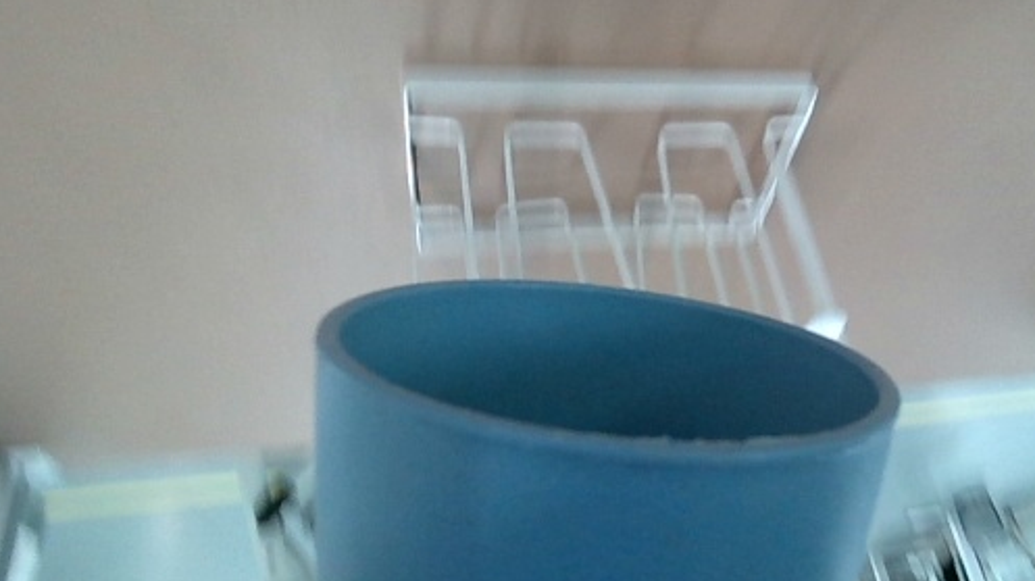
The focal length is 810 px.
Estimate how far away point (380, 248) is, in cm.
51.9
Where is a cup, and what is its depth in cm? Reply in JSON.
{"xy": [592, 540], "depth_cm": 8.1}
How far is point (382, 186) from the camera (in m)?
0.47
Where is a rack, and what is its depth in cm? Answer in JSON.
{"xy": [615, 196], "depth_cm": 51.8}
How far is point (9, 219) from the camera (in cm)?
44.0
